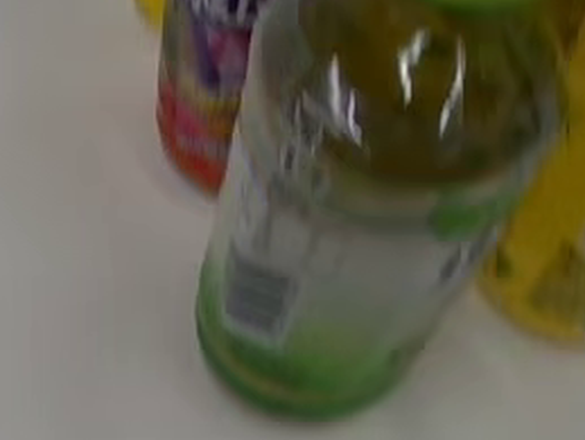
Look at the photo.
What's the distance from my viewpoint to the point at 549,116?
About 16.9 cm
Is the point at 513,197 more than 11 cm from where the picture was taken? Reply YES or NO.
YES
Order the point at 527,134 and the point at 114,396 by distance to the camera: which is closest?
The point at 527,134
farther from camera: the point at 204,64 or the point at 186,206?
The point at 186,206
